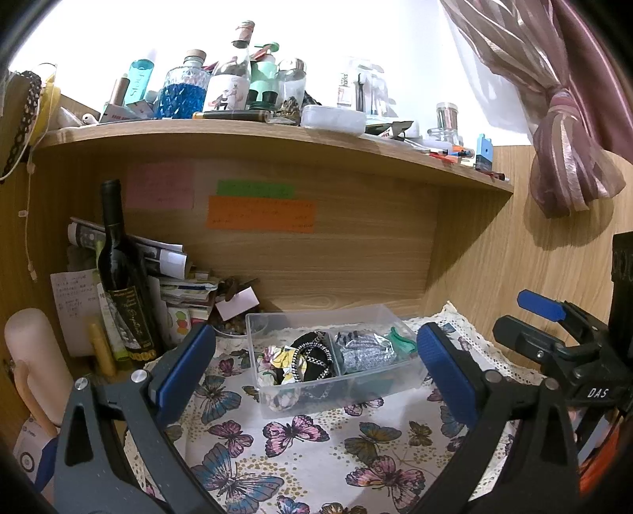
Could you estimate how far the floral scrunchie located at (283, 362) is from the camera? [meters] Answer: 0.292
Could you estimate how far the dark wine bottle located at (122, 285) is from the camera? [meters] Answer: 0.225
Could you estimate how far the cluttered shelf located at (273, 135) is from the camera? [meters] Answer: 0.213
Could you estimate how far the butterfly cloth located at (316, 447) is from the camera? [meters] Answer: 0.220
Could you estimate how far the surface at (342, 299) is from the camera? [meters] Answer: 0.540
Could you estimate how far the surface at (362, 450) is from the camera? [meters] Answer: 0.216
